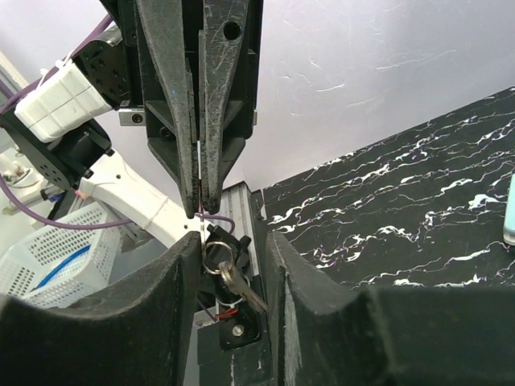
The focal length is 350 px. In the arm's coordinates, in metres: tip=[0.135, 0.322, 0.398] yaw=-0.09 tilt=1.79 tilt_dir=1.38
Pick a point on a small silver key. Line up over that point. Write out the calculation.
Small silver key: pixel (233, 281)
Going straight down, the gripper lands at: (231, 237)
Offset right in the image ≈ -0.140 m
Offset up in the image ≈ 0.251 m, ignoring height (the point only appears below the landing spot because of the viewpoint)
Image right, in the arm's axes = (cos(yaw), sin(yaw)) = (cos(-0.09), sin(-0.09)) = (0.996, -0.090)
Image up, in the arm's axes = (-sin(yaw), cos(yaw)) = (0.090, 0.996)
Move = offset right × image right + offset up × image up = -0.140 × (0.996, -0.090) + 0.251 × (0.090, 0.996) = (-0.117, 0.263) m
Goal = tip + move = (0.135, 0.322) + (-0.117, 0.263) = (0.018, 0.585) m
Distance to move = √((-0.117)² + 0.263²) = 0.288 m
Lined up already (within 0.02 m)? 0.288 ≥ 0.02, so no
